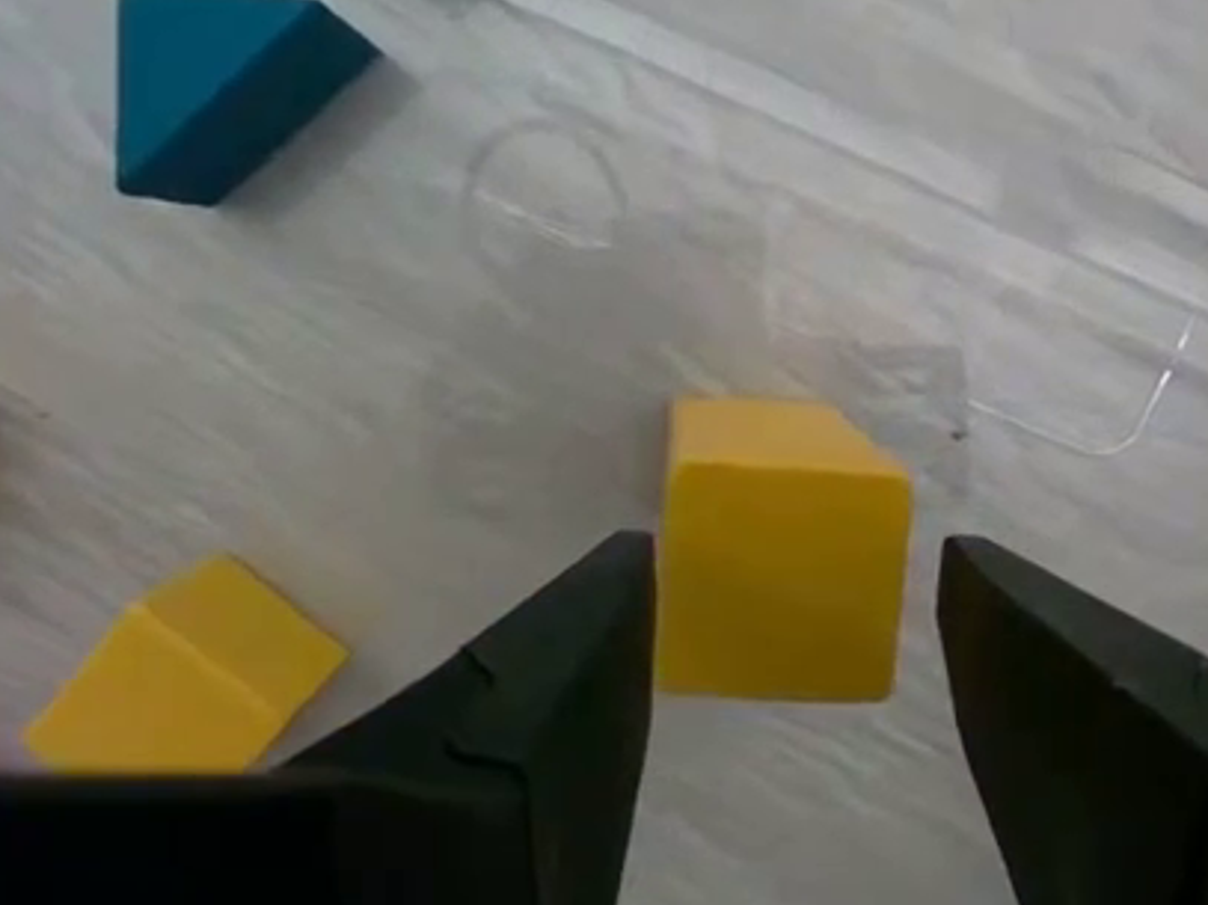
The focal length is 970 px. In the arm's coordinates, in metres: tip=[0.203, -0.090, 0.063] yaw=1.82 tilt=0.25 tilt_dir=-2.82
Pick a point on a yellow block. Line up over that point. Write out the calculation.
Yellow block: pixel (785, 553)
Spot straight below the gripper: (801, 540)
Offset right in the image ≈ -0.003 m
Offset up in the image ≈ -0.002 m
Image right, in the arm's axes = (cos(yaw), sin(yaw)) = (cos(1.82), sin(1.82)) = (-0.247, 0.969)
Image up, in the arm's axes = (-sin(yaw), cos(yaw)) = (-0.969, -0.247)
Move = offset right × image right + offset up × image up = -0.003 × (-0.247, 0.969) + (-0.002) × (-0.969, -0.247) = (0.003, -0.002) m
Target = tip + move = (0.203, -0.090) + (0.003, -0.002) = (0.206, -0.092) m
Length of the move = √(0.003² + (-0.002)²) = 0.004 m
Already lined up (within 0.02 m)? 0.004 < 0.02, so yes
